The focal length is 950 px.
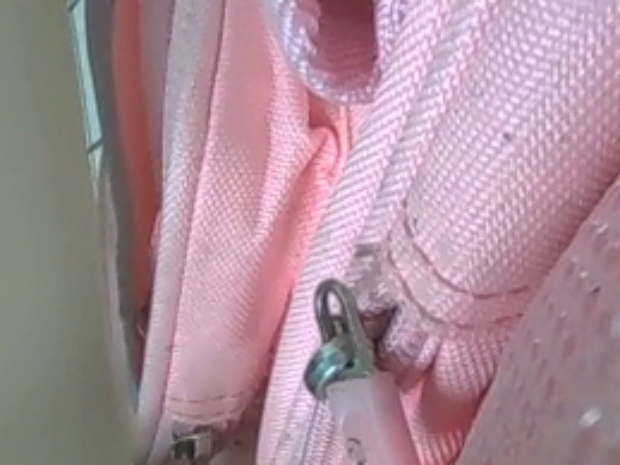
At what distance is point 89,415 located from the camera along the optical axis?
72.4cm

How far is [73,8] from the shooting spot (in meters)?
0.746

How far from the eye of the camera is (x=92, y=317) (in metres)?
0.738

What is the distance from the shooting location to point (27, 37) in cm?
76.0

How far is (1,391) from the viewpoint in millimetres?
708

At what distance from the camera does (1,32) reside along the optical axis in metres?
0.752

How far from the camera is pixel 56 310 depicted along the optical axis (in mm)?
730

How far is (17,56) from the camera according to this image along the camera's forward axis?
754 millimetres

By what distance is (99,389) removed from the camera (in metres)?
0.730
